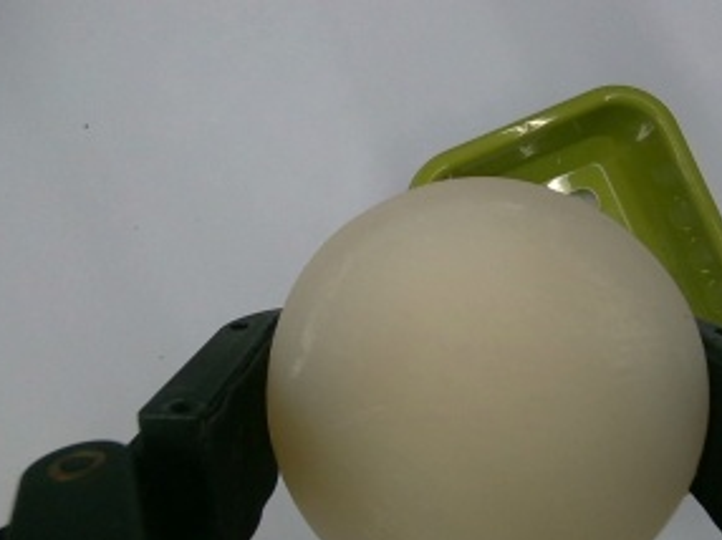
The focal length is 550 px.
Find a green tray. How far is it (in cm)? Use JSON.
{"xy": [599, 145], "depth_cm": 19.4}
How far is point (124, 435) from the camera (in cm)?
20.7
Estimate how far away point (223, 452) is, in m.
0.068
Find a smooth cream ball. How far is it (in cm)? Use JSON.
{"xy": [488, 387], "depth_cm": 7.2}
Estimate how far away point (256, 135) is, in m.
0.213
